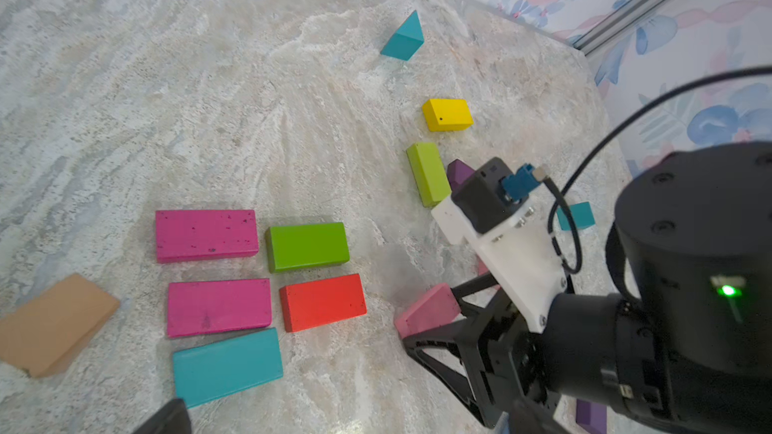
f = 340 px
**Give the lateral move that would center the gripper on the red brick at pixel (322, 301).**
2.1cm left, approximately.

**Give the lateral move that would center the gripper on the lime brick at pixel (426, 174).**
7.3cm right, approximately.

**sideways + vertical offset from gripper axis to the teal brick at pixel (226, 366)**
It's 7.4cm left and 7.3cm down.

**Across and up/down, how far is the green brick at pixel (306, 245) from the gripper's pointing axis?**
The gripper should go 3.3cm left and 3.7cm down.

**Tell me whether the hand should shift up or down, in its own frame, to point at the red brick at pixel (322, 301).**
The gripper should go down.

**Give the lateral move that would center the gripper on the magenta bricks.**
9.3cm left, approximately.

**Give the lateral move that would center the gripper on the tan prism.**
14.3cm left, approximately.

